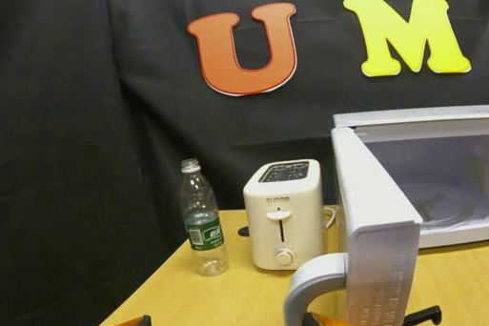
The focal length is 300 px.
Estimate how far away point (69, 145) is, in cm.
69.9
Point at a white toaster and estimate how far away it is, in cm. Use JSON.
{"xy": [285, 184], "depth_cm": 45.6}
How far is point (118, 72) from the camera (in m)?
0.791
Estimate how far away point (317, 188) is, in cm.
44.4
